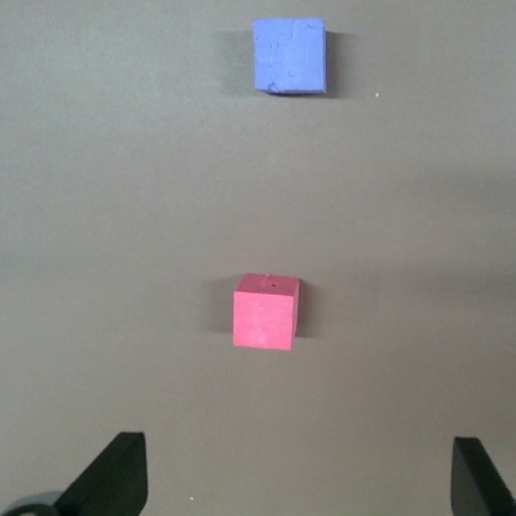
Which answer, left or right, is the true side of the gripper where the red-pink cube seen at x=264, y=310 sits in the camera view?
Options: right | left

left

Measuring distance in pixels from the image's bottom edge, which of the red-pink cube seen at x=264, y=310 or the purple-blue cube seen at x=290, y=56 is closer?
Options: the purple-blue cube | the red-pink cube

the red-pink cube

